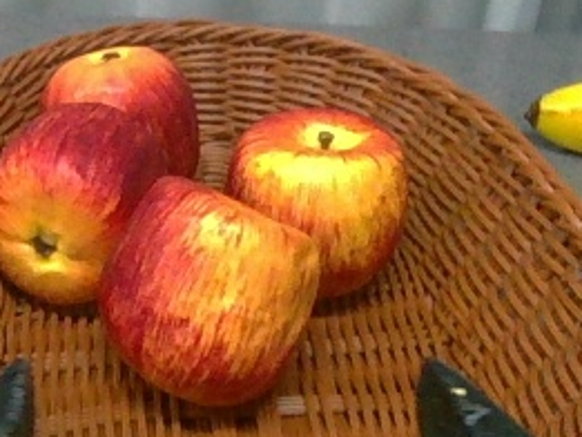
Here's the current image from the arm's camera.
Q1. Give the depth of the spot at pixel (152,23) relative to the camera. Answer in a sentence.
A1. The spot at pixel (152,23) has a depth from the camera of 44.2cm.

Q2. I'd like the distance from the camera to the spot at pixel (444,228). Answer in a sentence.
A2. The spot at pixel (444,228) lies at roughly 37.2cm from the camera.

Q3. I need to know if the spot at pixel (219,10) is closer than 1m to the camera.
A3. yes

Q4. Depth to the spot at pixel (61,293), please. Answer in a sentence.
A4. The distance between the lens and the spot at pixel (61,293) is 31.4cm.

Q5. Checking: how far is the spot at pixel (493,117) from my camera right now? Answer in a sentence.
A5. The spot at pixel (493,117) has a depth from the camera of 38.5cm.

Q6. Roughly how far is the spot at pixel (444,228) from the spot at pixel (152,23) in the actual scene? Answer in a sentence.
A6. The distance from the spot at pixel (444,228) to the spot at pixel (152,23) is 17.9cm.

